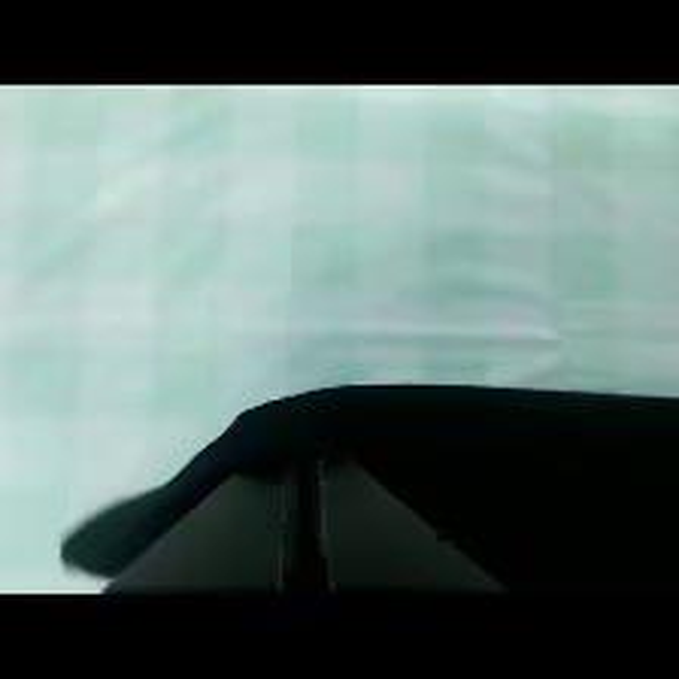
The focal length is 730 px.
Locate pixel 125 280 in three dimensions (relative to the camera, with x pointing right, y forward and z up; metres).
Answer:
(-0.108, 0.412, 0.040)

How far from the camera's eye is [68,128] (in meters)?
0.423

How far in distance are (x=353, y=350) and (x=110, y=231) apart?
6.05 inches

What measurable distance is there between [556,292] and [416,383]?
0.097 meters

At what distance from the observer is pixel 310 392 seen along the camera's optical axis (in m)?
0.408

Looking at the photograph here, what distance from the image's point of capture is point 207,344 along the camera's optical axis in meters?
0.409

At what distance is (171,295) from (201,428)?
77 millimetres

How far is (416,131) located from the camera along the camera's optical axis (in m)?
0.425

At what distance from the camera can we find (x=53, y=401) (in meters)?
0.405

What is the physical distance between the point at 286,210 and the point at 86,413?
160 millimetres

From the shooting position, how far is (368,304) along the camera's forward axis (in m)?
0.414

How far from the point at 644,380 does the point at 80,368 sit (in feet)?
1.042

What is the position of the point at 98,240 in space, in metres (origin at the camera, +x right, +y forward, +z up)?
(-0.124, 0.414, 0.063)

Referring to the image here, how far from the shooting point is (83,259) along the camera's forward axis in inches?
16.26

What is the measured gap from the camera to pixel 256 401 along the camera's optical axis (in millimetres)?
407

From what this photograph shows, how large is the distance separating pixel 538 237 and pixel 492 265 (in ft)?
0.103

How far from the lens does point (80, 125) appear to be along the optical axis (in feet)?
1.388

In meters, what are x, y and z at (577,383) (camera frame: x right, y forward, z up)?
(0.147, 0.411, -0.018)
